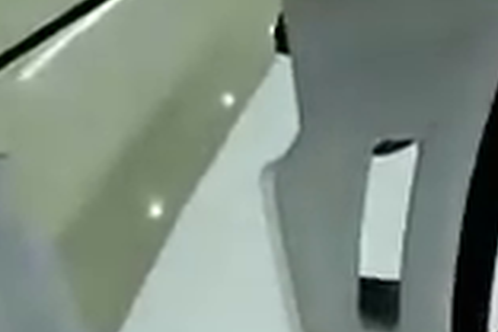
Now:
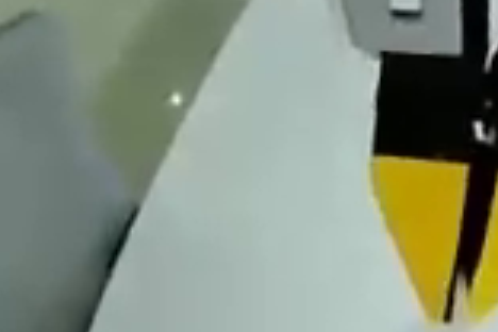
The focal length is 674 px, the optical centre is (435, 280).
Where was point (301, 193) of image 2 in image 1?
out of view
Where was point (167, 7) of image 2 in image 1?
[151, 118]
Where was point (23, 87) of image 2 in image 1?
out of view
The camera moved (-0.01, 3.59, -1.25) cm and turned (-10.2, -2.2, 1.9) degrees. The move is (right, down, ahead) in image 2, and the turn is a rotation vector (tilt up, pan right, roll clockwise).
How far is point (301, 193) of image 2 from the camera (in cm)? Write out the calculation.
Same point in image 1: out of view, so can't triangulate
Estimated depth ≈ 48.5 cm
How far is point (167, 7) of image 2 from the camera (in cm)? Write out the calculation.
Same point in image 1: (151, 118)
Lens distortion: too large to triangulate
Estimated depth ≈ 191.8 cm
